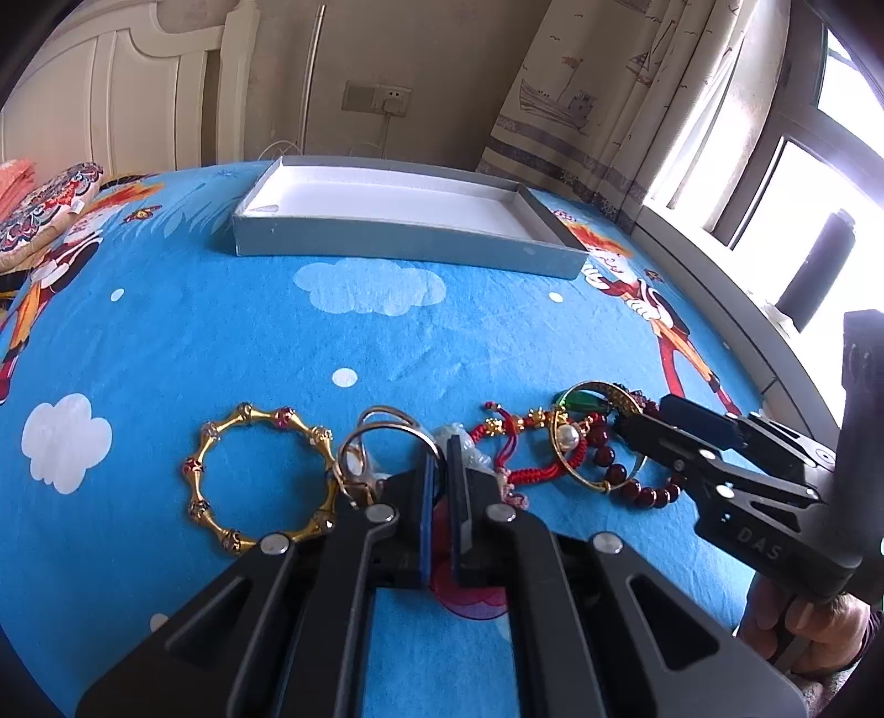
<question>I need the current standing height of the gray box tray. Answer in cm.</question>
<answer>3.2</answer>
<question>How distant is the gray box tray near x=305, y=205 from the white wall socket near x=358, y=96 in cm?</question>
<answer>68.1</answer>
